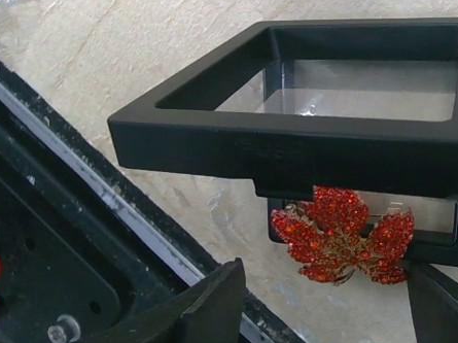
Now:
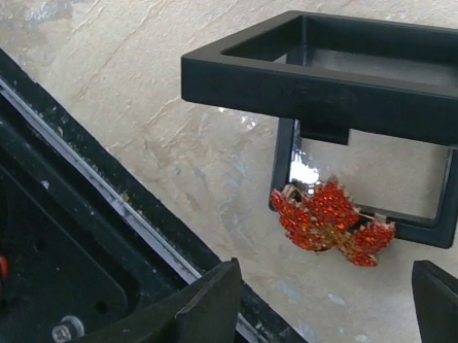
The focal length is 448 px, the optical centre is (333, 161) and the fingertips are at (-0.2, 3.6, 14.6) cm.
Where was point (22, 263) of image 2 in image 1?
[14, 261]
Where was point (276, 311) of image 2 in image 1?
[274, 312]
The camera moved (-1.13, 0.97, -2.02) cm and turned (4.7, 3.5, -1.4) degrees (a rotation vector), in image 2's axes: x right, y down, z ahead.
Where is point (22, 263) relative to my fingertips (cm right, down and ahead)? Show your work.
Match in image 1: (14, 261)
Lens distortion: small
Corrected for the turn = (14, 261) rotated by (-4.7, -3.5, 1.4) degrees = (-40, 297)
Shift in x = -40 - 22 = -62 px
Pixels from centre = -40 - 333 = -373 px
Depth = (focal length * move right - pixels from centre * move ahead) / shift = (448 * (-1.13) - (-373) * (-2.02)) / (-62) = (-506.24 - 753.46) / (-62) = -1259.7 / (-62) = 20.3 cm
Right of the camera ~ -14.3 cm
Down from the camera ~ 4.7 cm
From the fingertips = (right, down, depth) - fingertips = (-14.3, 4.7, 20.3) - (-0.2, 3.6, 14.6) = (-14.1, 1.1, 5.7) cm
If I closed now, would that point be between the fingertips? no
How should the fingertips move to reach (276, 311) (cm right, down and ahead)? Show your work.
Match in image 1: (274, 312)
Lens distortion: small
Corrected for the turn = (274, 312) rotated by (-4.7, -3.5, 1.4) degrees = (239, 354)
Shift in y = 354 - 311 = 43 px
Pixels from centre = 354 - 161 = 193 px
Depth = (focal length * move down - pixels from centre * move ahead) / shift = (448 * 0.97 - 193 * (-2.02)) / 43 = (434.56 - (-389.86)) / 43 = 824.42 / 43 = 19.2 cm
Right of the camera = (x - centre x) * depth / focal length = (276 - 333) * 19.2 / 448 = -2.4 cm
Down from the camera = (y - centre y) * depth / focal length = (311 - 161) * 19.2 / 448 = 6.4 cm
From the fingertips = (right, down, depth) - fingertips = (-2.4, 6.4, 19.2) - (-0.2, 3.6, 14.6) = (-2.2, 2.8, 4.6) cm
If I closed now, would that point be between the fingertips? no
